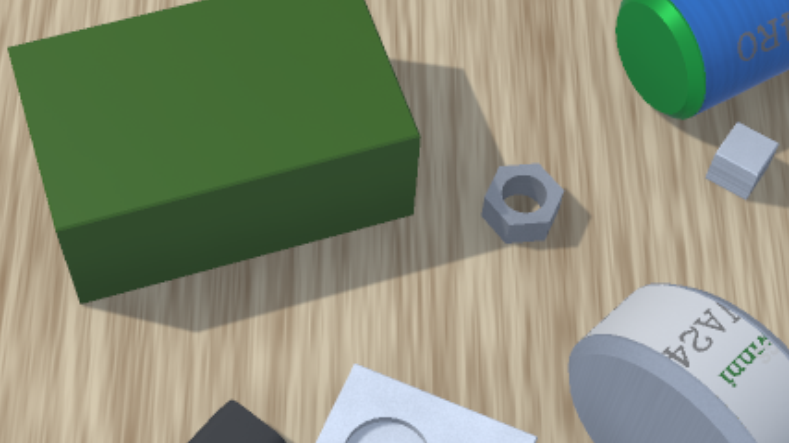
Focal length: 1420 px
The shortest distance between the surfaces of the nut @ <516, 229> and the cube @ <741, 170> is 0.058 m.
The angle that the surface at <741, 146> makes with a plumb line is 90 deg.
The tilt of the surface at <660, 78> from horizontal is 90 deg.
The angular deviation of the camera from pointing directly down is 32 deg.
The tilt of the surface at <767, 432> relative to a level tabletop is 32 deg.
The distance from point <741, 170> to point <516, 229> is 0.087 m.
